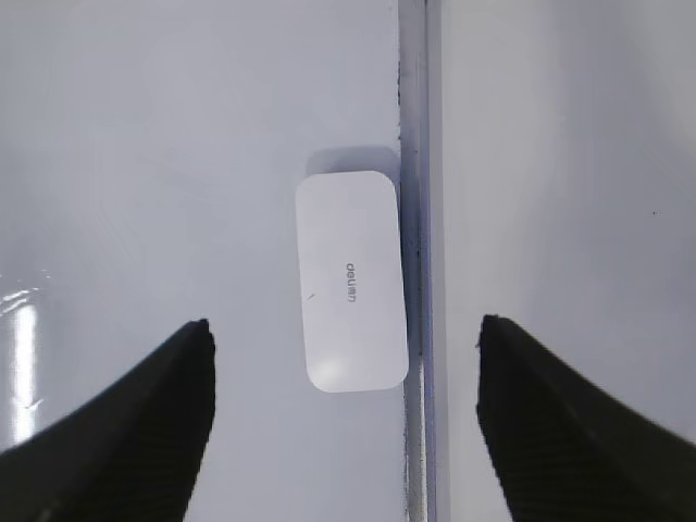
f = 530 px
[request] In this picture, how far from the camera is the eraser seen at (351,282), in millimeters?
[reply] Approximately 317 mm
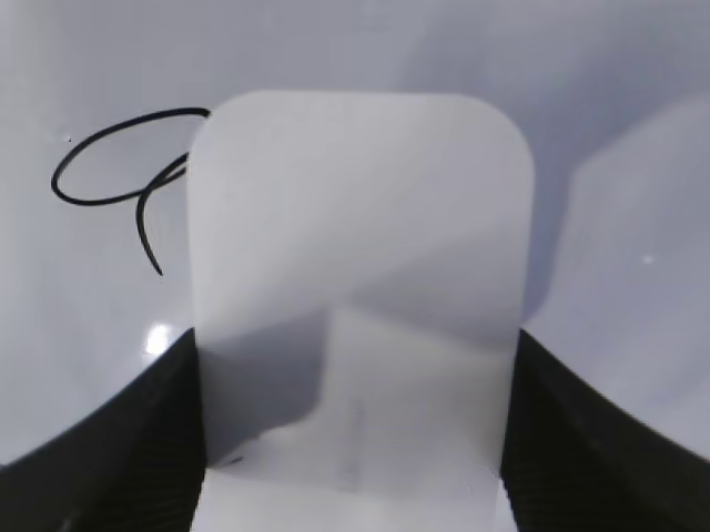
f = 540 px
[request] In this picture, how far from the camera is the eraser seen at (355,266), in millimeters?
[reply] Approximately 97 mm
